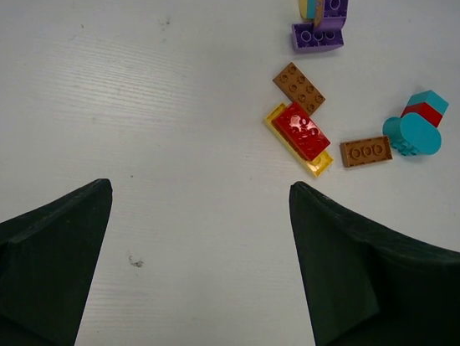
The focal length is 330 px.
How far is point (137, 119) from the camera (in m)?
0.36
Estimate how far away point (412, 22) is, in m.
0.45
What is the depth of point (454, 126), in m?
0.44
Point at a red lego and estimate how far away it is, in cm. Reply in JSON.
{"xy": [295, 126], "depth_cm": 36.9}
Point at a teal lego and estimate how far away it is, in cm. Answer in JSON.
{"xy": [429, 98], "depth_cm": 40.5}
